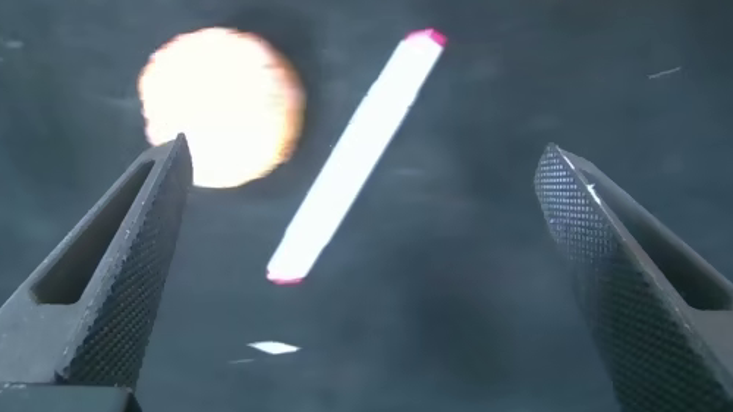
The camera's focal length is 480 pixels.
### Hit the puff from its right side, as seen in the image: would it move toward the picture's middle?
no

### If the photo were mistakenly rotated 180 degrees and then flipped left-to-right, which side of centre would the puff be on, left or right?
left

